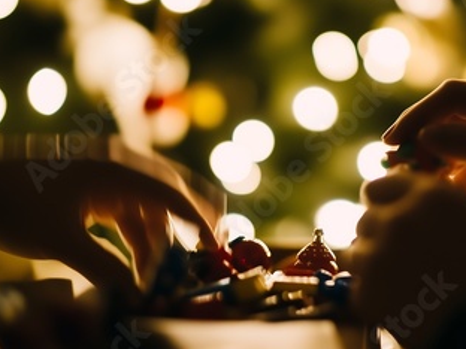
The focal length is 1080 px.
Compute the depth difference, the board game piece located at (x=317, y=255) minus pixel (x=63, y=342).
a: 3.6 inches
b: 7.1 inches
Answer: b
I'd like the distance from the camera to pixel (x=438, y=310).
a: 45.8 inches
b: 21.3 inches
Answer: b
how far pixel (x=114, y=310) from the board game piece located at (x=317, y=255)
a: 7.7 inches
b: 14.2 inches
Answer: a
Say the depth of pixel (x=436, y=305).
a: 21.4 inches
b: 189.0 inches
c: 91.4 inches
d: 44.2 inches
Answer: a
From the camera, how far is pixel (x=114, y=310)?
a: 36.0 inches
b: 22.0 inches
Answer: b
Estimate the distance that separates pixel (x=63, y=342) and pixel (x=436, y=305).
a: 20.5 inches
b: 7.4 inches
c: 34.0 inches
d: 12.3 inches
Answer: b
